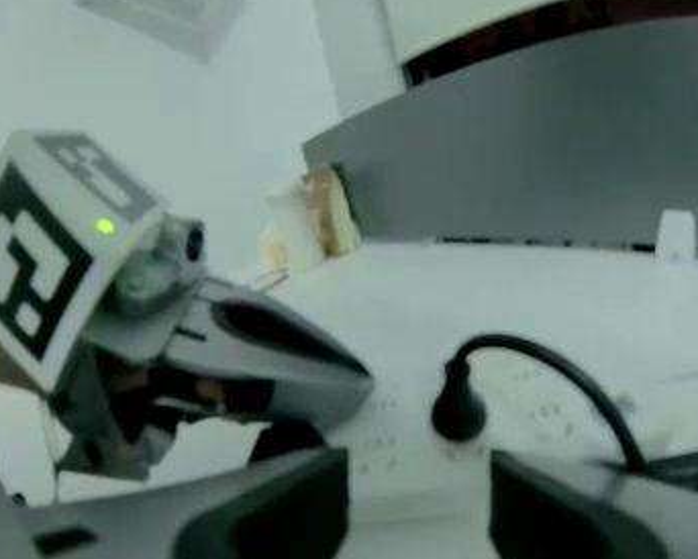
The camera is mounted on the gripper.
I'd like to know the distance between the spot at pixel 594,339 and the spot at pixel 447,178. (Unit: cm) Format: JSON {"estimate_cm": 32.2}
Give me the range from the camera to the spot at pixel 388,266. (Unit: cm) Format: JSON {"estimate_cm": 49.3}
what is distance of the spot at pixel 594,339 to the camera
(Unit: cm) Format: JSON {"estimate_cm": 18.2}
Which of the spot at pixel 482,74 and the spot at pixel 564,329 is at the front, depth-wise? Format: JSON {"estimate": "spot at pixel 564,329"}
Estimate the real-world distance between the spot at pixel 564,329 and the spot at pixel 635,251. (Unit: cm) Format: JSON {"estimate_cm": 18.7}
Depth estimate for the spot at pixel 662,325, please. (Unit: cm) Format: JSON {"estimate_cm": 15.9}
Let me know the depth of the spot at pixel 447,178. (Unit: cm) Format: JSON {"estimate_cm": 43.4}
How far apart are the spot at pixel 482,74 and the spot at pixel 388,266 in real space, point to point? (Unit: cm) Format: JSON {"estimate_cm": 30.6}
